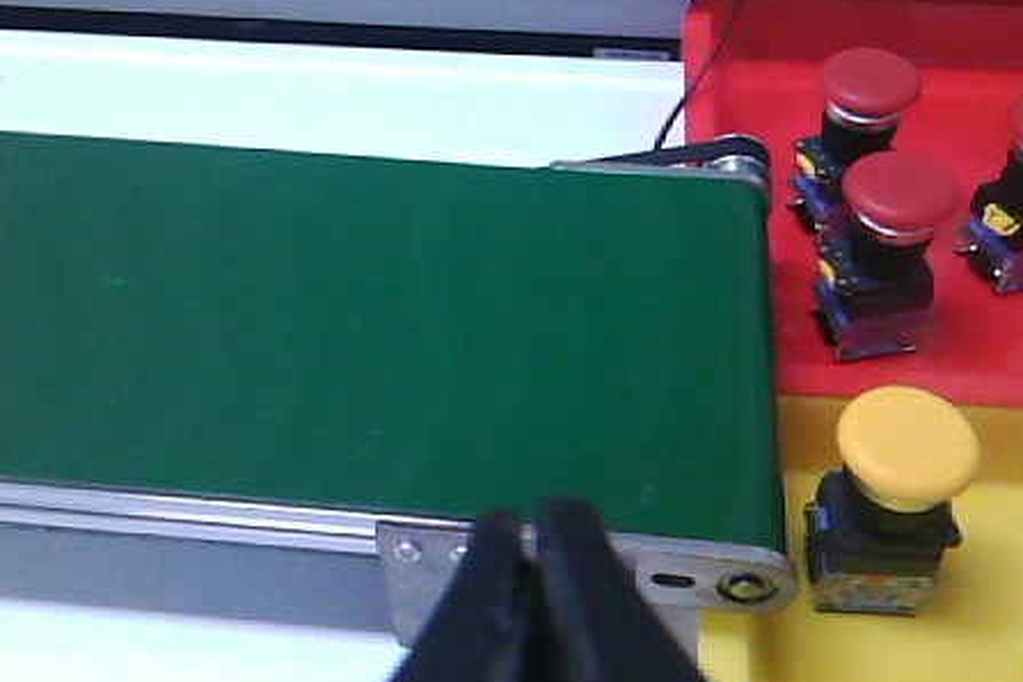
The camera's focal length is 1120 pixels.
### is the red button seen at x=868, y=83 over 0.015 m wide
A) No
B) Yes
B

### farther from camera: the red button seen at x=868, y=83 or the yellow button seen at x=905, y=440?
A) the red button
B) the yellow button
A

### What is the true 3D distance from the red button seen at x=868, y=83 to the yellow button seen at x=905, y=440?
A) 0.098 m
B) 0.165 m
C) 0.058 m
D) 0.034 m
B

